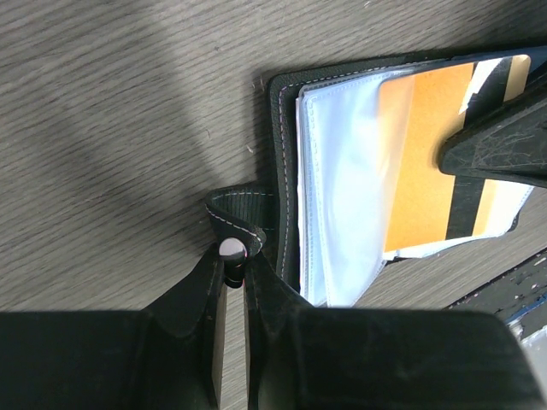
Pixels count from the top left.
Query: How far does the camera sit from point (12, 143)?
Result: 0.098 m.
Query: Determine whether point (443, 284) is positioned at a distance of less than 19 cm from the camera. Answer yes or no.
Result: No.
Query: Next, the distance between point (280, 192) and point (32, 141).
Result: 0.082 m.
